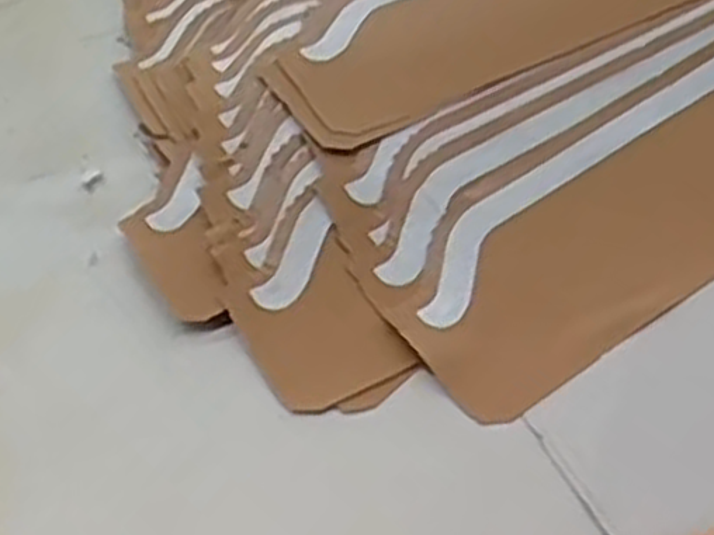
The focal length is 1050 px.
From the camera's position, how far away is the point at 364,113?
0.533m

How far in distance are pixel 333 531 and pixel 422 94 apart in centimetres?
23.8

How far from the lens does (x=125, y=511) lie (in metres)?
0.431

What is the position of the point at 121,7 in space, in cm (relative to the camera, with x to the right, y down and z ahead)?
(-13.9, -15.6, 63.8)

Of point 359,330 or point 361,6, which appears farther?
point 361,6

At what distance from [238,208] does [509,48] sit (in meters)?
0.198

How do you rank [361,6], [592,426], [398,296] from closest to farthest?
[592,426] < [398,296] < [361,6]

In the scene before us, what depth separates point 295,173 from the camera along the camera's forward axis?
1.674 feet

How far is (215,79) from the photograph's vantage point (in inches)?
21.81

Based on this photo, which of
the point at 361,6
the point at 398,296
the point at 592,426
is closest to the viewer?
the point at 592,426

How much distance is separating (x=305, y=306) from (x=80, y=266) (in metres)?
0.115

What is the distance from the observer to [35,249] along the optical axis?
20.52 inches

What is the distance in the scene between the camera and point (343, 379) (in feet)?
1.500

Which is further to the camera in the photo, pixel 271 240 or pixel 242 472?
pixel 271 240

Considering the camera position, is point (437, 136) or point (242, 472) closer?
point (242, 472)

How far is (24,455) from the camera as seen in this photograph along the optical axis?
0.451 metres

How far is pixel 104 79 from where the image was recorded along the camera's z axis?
599 millimetres

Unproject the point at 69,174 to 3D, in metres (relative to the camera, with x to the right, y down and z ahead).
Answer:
(-0.145, -0.048, 0.553)

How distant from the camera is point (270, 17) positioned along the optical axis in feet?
1.936

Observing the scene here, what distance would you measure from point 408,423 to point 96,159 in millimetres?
229

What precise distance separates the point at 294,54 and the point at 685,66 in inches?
8.30

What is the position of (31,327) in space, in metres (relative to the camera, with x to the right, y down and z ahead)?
(-0.145, 0.027, 0.492)

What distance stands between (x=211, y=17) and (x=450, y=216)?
20.8 centimetres
